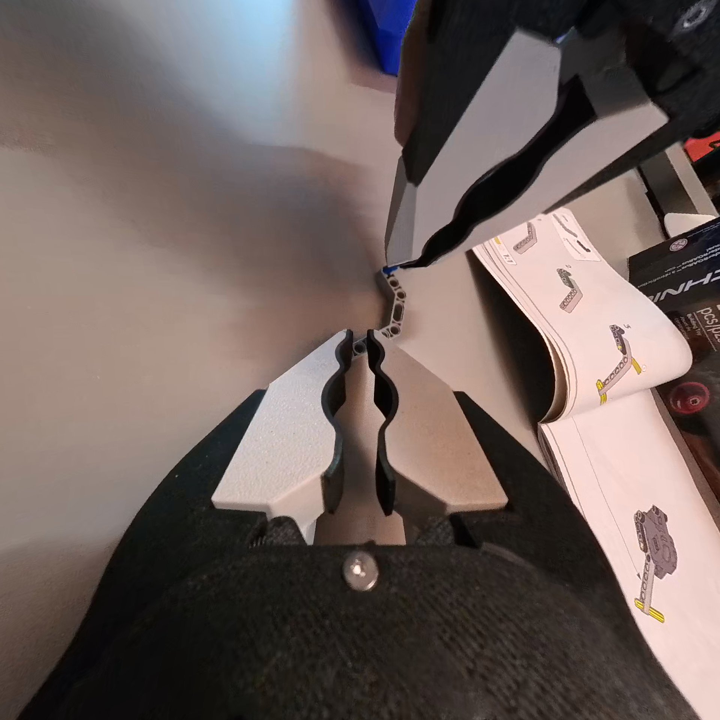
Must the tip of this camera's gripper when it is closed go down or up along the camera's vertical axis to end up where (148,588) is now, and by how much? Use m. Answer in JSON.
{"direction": "down", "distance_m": 0.053}

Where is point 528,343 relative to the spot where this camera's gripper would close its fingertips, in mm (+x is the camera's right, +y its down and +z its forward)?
(115, 3, 54)

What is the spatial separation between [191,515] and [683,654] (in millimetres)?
286

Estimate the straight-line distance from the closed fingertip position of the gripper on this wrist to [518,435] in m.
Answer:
0.115

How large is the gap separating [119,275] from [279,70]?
174 millimetres

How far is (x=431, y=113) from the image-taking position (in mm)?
76

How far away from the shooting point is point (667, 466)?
21.7cm

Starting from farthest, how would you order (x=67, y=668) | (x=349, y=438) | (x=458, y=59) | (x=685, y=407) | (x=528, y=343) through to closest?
(x=685, y=407), (x=528, y=343), (x=349, y=438), (x=458, y=59), (x=67, y=668)

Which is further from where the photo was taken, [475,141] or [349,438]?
[349,438]

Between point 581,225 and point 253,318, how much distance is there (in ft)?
0.999

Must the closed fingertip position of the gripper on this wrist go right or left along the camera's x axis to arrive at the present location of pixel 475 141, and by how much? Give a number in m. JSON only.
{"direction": "right", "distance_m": 0.032}

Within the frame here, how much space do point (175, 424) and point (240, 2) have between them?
0.276 m

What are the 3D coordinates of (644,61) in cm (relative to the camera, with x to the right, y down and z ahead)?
(7.2, -7.6, 7.7)

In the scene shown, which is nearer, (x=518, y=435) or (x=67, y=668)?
(x=67, y=668)

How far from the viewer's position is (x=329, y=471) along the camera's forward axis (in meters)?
0.070

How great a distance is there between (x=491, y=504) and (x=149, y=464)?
118 mm

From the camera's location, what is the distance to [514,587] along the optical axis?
4.8cm

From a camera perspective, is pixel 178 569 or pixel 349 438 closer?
pixel 178 569

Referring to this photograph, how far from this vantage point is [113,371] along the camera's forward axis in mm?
118

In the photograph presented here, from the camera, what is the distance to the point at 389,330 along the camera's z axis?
0.528 feet

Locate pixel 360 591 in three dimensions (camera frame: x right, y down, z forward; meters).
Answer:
(0.000, 0.036, 0.047)

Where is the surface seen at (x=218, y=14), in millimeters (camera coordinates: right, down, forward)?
(-89, -219, 191)

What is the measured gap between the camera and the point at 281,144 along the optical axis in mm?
179

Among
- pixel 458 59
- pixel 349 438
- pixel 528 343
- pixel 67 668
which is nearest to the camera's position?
pixel 67 668

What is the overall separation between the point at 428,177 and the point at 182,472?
10.7 cm

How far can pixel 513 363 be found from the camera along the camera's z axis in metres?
0.196

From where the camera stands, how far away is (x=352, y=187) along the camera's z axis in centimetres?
19.0
